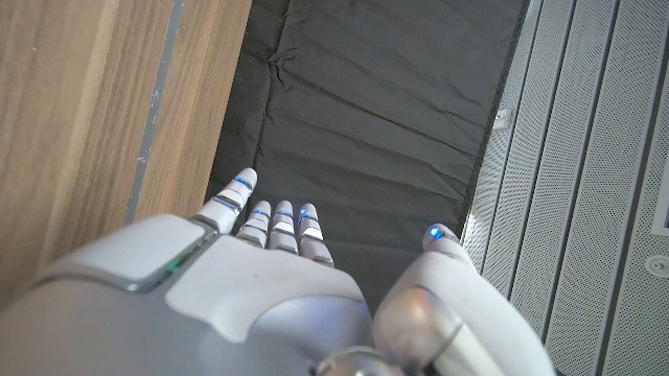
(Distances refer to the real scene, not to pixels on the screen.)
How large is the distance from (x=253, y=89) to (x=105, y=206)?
45.6cm

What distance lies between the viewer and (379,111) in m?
0.72

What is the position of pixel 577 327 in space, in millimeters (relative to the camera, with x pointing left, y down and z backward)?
(-1106, 553, -1036)

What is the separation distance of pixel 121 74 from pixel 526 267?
172.0cm

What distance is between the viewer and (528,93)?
1.46 meters

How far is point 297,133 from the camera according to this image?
0.63m

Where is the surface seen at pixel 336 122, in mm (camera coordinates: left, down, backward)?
(-18, -190, -670)

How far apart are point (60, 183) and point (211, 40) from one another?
0.886 feet

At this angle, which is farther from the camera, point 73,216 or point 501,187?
point 501,187

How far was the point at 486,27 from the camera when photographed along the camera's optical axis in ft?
2.65

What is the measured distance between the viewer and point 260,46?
57.5cm

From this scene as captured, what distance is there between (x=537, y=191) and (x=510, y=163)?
24.6cm

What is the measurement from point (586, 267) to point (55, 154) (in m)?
1.64

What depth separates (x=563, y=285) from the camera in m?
1.11

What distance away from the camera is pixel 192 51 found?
28.6 centimetres

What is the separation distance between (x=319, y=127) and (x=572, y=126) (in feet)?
4.66

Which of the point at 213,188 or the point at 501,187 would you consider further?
the point at 501,187

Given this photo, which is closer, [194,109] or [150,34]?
[150,34]

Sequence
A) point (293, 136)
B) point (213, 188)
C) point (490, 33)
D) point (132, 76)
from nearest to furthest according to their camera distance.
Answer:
point (132, 76) → point (213, 188) → point (293, 136) → point (490, 33)

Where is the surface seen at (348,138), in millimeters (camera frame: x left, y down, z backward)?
(-55, -152, -688)

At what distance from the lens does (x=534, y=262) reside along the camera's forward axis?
49.03 inches

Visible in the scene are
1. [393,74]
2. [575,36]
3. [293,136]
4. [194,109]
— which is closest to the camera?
[194,109]

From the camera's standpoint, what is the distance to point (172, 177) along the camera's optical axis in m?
0.31
